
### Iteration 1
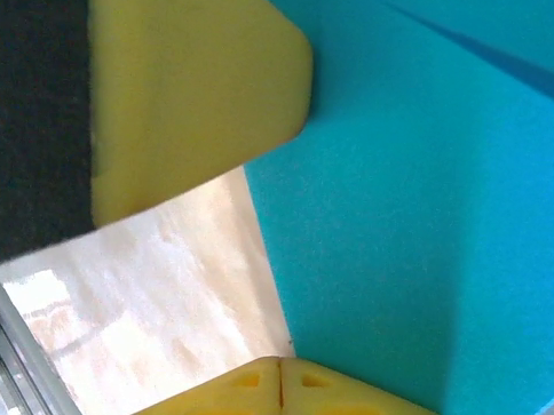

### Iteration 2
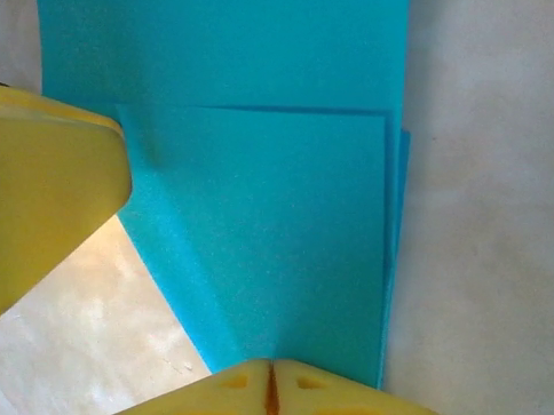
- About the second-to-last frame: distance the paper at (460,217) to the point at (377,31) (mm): 28
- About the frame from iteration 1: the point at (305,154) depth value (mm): 77
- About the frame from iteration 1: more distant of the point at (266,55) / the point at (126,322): point at (126,322)
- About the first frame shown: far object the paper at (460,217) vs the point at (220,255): point at (220,255)
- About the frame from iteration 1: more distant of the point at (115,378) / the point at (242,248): point at (115,378)
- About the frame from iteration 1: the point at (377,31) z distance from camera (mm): 64
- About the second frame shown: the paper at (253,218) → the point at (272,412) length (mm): 36
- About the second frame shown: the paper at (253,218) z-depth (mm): 88
